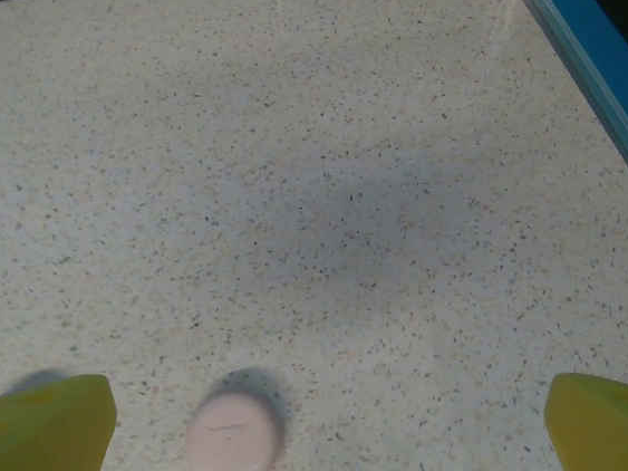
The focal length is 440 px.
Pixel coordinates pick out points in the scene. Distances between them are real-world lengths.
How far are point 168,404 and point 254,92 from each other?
0.23m

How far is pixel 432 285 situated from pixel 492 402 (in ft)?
0.24

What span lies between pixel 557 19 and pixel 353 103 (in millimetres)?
227

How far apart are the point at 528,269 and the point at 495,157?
0.283 feet

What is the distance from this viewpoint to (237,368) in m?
0.26

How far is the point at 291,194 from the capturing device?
0.999 ft

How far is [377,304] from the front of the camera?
26.8 cm

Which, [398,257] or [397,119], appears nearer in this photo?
[398,257]

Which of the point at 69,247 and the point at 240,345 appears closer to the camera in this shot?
the point at 240,345

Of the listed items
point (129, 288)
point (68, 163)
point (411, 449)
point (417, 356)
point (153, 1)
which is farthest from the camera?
point (153, 1)

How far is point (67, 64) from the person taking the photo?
1.211 feet

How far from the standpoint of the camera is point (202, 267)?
11.18 inches

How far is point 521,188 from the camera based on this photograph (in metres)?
0.30

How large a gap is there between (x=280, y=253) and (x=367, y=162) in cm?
9.3

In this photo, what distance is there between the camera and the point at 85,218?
30.3cm

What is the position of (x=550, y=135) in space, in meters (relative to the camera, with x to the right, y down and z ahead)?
(0.175, -0.074, 0.317)

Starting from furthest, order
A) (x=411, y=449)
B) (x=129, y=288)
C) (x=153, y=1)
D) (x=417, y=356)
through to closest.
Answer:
(x=153, y=1)
(x=129, y=288)
(x=417, y=356)
(x=411, y=449)

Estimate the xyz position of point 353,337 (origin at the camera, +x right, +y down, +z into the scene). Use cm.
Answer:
(2.3, 6.1, 26.0)

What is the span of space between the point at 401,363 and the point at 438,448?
0.157 feet

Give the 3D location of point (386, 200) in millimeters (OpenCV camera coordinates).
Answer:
(50, -24, 300)

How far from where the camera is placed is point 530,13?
375 mm

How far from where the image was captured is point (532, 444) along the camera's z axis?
231mm

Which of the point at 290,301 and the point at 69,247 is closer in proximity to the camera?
the point at 290,301
